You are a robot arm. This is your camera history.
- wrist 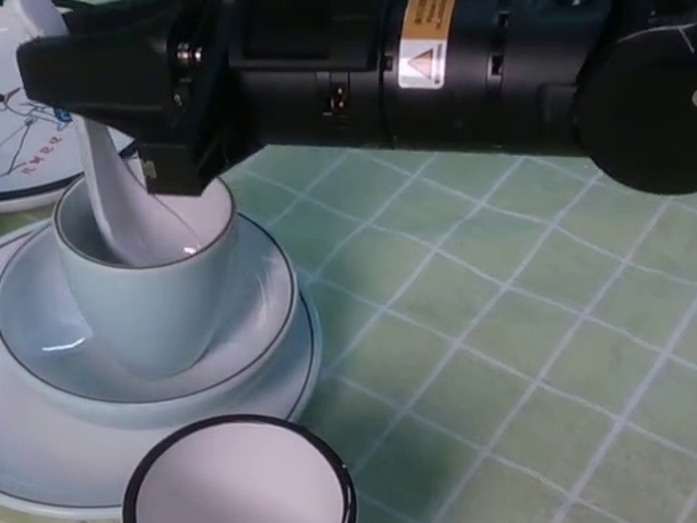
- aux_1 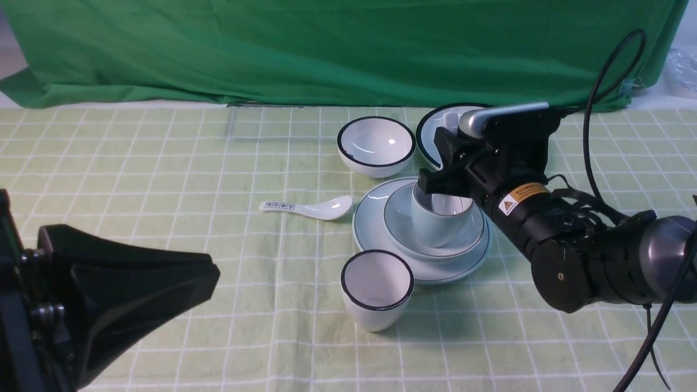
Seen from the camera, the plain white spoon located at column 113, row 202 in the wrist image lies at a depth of 47.8 cm.
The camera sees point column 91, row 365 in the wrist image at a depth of 49.3 cm.
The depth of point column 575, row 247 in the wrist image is 59.9 cm.
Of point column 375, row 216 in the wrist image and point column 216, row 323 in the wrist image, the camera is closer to point column 216, row 323 in the wrist image.
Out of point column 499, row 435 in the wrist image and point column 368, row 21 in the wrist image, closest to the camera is point column 368, row 21 in the wrist image.
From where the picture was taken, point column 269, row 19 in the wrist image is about 40.3 cm away.
